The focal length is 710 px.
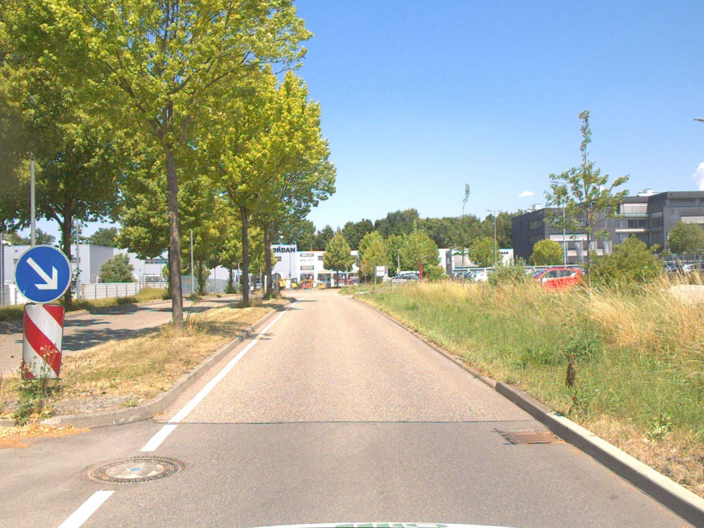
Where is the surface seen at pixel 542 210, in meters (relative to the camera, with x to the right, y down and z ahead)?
(4.55, -1.23, 16.95)

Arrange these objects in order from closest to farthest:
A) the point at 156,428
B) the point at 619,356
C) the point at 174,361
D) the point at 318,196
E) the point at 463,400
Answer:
the point at 156,428
the point at 463,400
the point at 619,356
the point at 174,361
the point at 318,196

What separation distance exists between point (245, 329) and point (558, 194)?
8029mm

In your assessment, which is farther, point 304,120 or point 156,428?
point 304,120

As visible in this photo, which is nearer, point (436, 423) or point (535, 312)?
point (436, 423)

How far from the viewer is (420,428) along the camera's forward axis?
6741 millimetres

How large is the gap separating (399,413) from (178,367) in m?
4.31

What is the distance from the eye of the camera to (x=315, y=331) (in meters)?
18.0

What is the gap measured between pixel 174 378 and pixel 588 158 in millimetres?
11354

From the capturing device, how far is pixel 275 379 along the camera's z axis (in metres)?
10.1

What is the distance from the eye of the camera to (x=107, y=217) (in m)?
30.3

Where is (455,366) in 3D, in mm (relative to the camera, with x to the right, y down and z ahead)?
(1639, 1546, 11243)

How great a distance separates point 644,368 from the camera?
8.65 m

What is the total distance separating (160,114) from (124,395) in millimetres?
8105

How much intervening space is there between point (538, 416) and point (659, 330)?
2.57 metres

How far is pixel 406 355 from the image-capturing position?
12861 mm

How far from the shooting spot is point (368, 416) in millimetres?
7501

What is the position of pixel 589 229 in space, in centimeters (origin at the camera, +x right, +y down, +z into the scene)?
(544, -75, 1625)

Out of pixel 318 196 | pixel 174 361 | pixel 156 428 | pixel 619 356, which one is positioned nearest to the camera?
pixel 156 428

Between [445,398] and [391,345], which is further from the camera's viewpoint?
[391,345]

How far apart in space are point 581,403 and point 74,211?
77.9ft

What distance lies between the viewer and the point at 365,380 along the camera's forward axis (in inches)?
391

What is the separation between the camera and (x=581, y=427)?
632 cm
